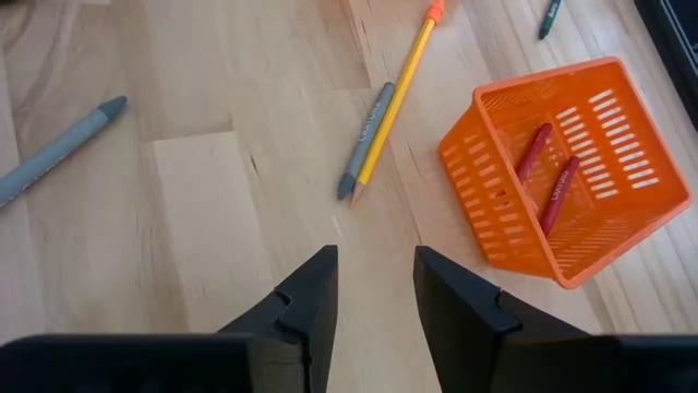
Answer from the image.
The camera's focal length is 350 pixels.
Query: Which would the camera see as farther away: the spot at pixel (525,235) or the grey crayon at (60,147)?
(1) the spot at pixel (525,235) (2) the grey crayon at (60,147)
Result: 1
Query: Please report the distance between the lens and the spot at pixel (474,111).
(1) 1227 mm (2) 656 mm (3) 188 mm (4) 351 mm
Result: 3
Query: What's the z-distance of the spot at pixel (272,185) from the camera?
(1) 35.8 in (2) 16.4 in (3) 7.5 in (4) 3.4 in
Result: 3
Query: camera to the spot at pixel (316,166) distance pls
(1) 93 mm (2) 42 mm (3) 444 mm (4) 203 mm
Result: 4
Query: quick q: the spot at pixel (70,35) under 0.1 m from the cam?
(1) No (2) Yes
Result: 1
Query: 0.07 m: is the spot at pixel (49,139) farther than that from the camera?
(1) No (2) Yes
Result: 2
